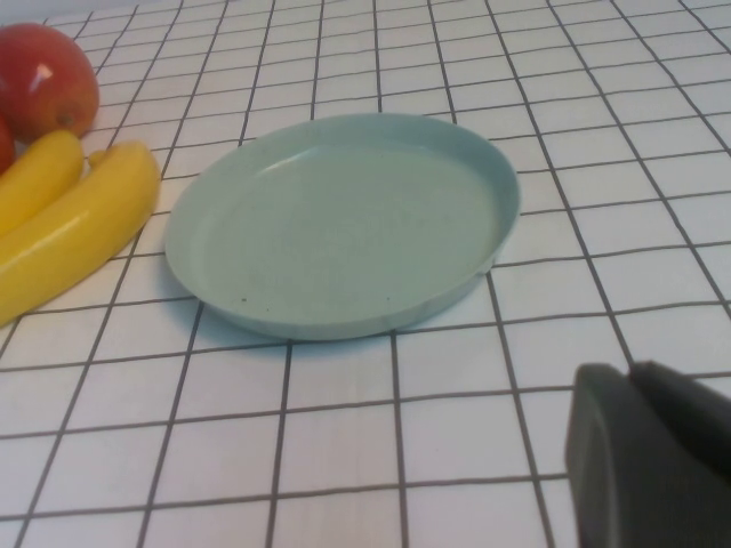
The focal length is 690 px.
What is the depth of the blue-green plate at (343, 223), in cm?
37.0
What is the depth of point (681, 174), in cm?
40.0
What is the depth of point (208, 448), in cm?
29.7
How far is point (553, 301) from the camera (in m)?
0.337
